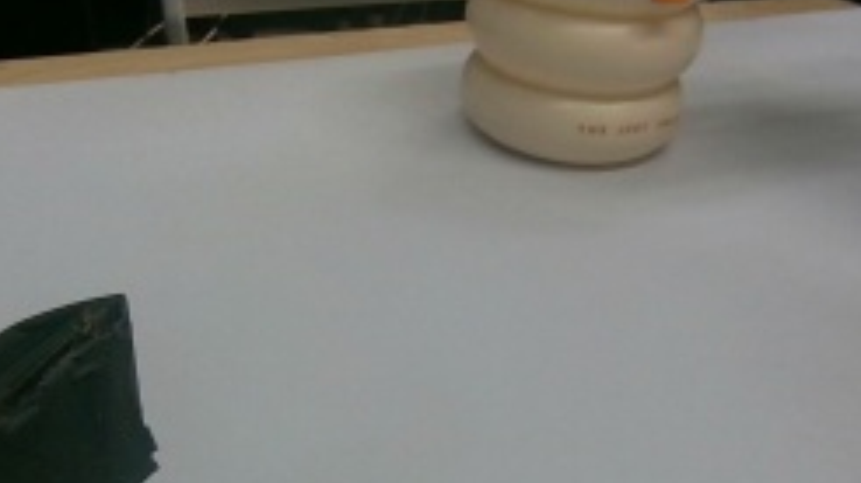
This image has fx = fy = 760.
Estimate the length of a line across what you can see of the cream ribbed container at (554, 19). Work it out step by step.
Actual size: about 9.4 cm
Opposite edges: (471, 0), (693, 51)
Size in the image = sqrt((693 - 471)^2 + (51 - 0)^2) = 228 px
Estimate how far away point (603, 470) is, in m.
0.197
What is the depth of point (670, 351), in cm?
23.7
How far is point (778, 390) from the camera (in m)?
0.226
